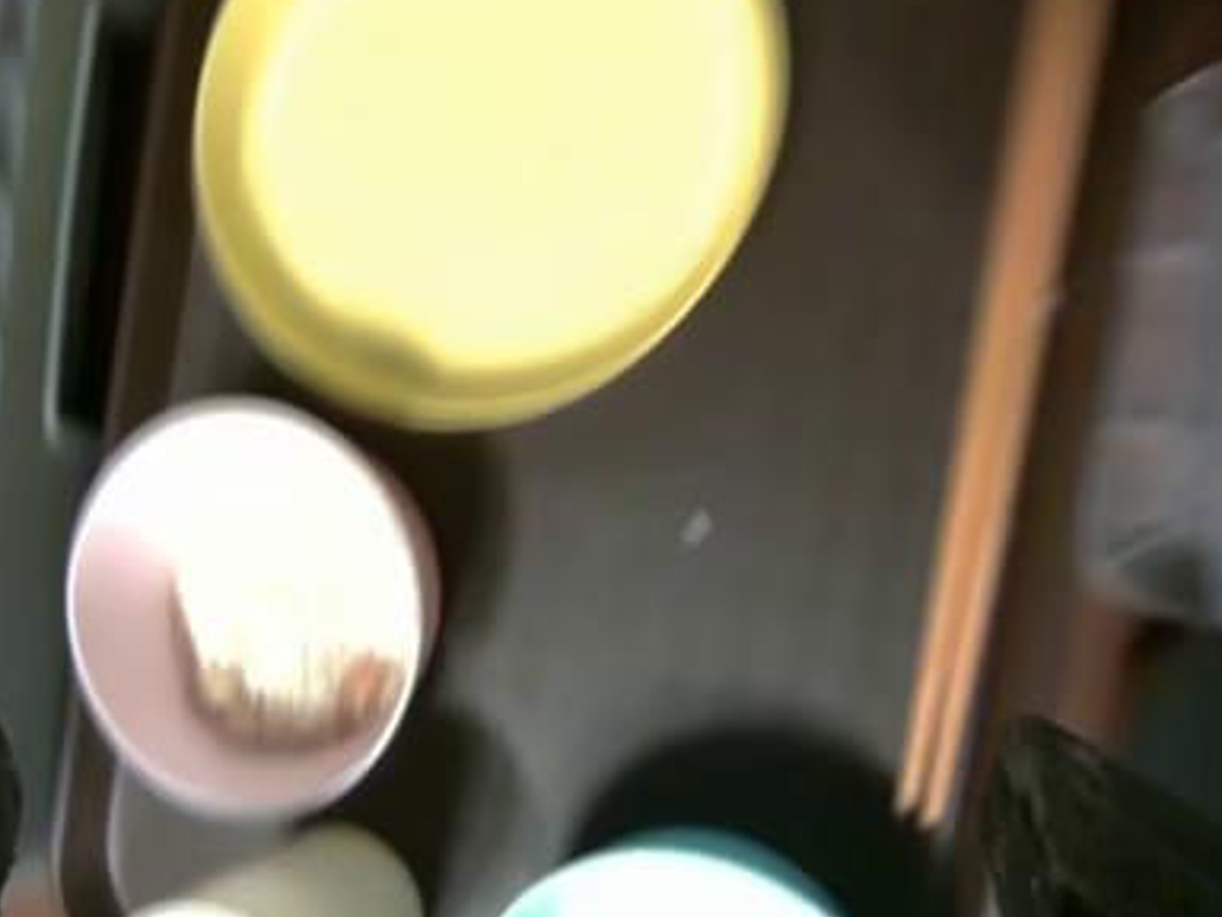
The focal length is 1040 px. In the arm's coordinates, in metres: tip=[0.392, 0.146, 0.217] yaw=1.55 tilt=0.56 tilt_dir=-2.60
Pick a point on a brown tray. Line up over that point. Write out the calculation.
Brown tray: pixel (669, 682)
Where the gripper would land: (729, 567)
Gap right in the picture ≈ -0.017 m
Gap up in the picture ≈ -0.035 m
Picture right, in the arm's axes = (cos(yaw), sin(yaw)) = (cos(1.55), sin(1.55)) = (0.021, 1.000)
Picture up, in the arm's axes = (-sin(yaw), cos(yaw)) = (-1.000, 0.021)
Move = gap right × picture right + gap up × picture up = -0.017 × (0.021, 1.000) + (-0.035) × (-1.000, 0.021) = (0.035, -0.018) m
Target = tip + move = (0.392, 0.146) + (0.035, -0.018) = (0.427, 0.128) m
Length of the move = √(0.035² + (-0.018)²) = 0.039 m
Lined up already (within 0.02 m)? 0.039 ≥ 0.02, so no
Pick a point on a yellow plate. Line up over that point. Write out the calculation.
Yellow plate: pixel (491, 81)
Where the gripper would land: (729, 567)
Gap right in the picture ≈ -0.072 m
Gap up in the picture ≈ 0.152 m
Picture right, in the arm's axes = (cos(yaw), sin(yaw)) = (cos(1.55), sin(1.55)) = (0.021, 1.000)
Picture up, in the arm's axes = (-sin(yaw), cos(yaw)) = (-1.000, 0.021)
Move = gap right × picture right + gap up × picture up = -0.072 × (0.021, 1.000) + 0.152 × (-1.000, 0.021) = (-0.154, -0.069) m
Target = tip + move = (0.392, 0.146) + (-0.154, -0.069) = (0.238, 0.077) m
Length of the move = √((-0.154)² + (-0.069)²) = 0.169 m
Lined up already (within 0.02 m)? 0.169 ≥ 0.02, so no
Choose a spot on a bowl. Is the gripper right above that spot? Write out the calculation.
Bowl: pixel (237, 479)
Where the gripper would land: (729, 567)
Gap right in the picture ≈ -0.153 m
Gap up in the picture ≈ 0.026 m
Picture right, in the arm's axes = (cos(yaw), sin(yaw)) = (cos(1.55), sin(1.55)) = (0.021, 1.000)
Picture up, in the arm's axes = (-sin(yaw), cos(yaw)) = (-1.000, 0.021)
Move = gap right × picture right + gap up × picture up = -0.153 × (0.021, 1.000) + 0.026 × (-1.000, 0.021) = (-0.029, -0.152) m
Target = tip + move = (0.392, 0.146) + (-0.029, -0.152) = (0.363, -0.006) m
Length of the move = √((-0.029)² + (-0.152)²) = 0.155 m
Lined up (within 0.02 m)? 0.155 ≥ 0.02, so no
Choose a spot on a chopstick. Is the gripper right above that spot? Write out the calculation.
Chopstick: pixel (1064, 14)
Where the gripper would land: (729, 567)
Gap right in the picture ≈ 0.091 m
Gap up in the picture ≈ 0.152 m
Picture right, in the arm's axes = (cos(yaw), sin(yaw)) = (cos(1.55), sin(1.55)) = (0.021, 1.000)
Picture up, in the arm's axes = (-sin(yaw), cos(yaw)) = (-1.000, 0.021)
Move = gap right × picture right + gap up × picture up = 0.091 × (0.021, 1.000) + 0.152 × (-1.000, 0.021) = (-0.150, 0.094) m
Target = tip + move = (0.392, 0.146) + (-0.150, 0.094) = (0.242, 0.240) m
Length of the move = √((-0.150)² + 0.094²) = 0.177 m
Lined up (within 0.02 m)? 0.177 ≥ 0.02, so no
